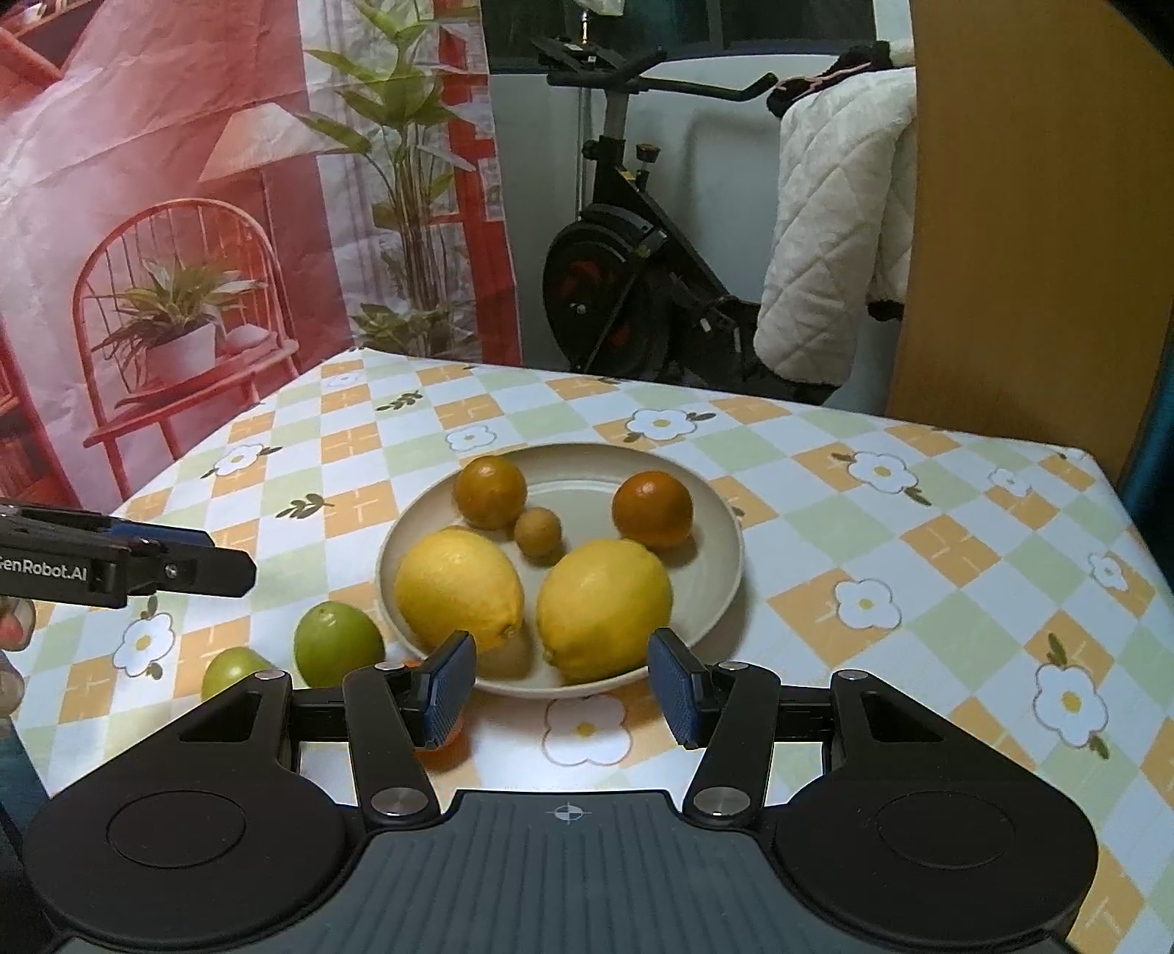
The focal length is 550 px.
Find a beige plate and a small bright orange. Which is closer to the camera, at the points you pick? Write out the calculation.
Beige plate: pixel (572, 481), depth ≈ 36.2 cm
Small bright orange: pixel (650, 505), depth ≈ 28.9 cm
Comparison: 28.9 < 36.2
Closer to the camera: small bright orange
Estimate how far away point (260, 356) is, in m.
0.90
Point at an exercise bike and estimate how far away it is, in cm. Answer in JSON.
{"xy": [633, 299], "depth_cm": 122.1}
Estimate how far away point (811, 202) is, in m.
0.62
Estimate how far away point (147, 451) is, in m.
0.81
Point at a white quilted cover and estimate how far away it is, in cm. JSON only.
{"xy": [850, 140], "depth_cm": 52.4}
